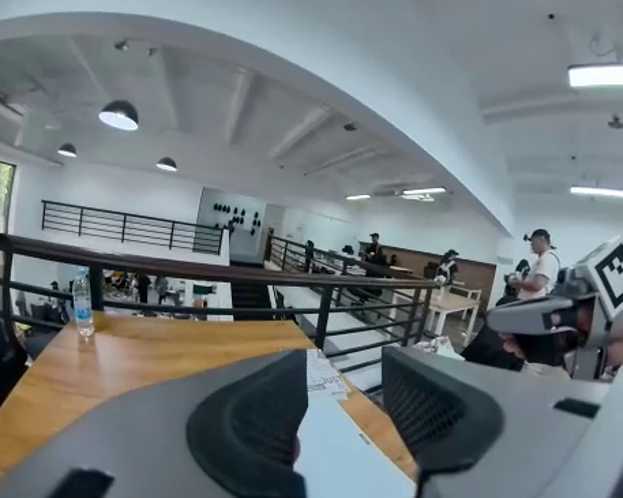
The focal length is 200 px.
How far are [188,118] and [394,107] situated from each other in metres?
5.429

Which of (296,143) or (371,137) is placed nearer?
(371,137)

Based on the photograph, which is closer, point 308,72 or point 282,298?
point 308,72

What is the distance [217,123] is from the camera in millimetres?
4720

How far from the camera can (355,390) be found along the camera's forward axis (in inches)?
23.34

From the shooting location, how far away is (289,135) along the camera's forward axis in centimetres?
489.6

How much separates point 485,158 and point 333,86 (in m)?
2.715

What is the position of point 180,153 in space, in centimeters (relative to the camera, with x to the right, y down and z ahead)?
(-386.6, -273.3, 531.1)

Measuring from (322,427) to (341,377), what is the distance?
240mm

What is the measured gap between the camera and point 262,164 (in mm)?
6514

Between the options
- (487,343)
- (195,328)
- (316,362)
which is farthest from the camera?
(487,343)

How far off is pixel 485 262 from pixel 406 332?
12.980 feet

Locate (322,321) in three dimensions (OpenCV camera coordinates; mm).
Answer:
(65, 484, 1328)

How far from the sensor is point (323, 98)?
120.7 cm

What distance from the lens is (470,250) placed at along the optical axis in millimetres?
4435

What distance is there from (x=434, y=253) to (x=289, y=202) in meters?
5.051

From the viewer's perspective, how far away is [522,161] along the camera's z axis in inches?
98.44

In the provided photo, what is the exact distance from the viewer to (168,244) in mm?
5783

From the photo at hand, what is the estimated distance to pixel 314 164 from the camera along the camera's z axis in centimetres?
630.3

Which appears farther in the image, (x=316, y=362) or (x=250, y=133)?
(x=250, y=133)

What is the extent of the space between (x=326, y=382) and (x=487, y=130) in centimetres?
378.3

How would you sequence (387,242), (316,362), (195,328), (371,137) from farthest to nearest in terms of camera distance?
(387,242) → (371,137) → (195,328) → (316,362)

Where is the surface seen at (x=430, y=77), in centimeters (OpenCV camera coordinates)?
(110.3, -173.5, 146.3)
